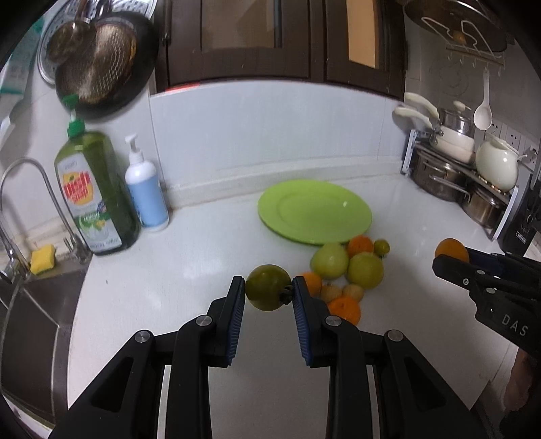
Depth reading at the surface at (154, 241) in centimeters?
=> 34.3 centimeters
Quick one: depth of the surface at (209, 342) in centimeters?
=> 6.7 centimeters
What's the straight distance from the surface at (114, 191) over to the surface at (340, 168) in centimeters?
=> 52.1 centimeters
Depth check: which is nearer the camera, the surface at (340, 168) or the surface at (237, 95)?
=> the surface at (237, 95)
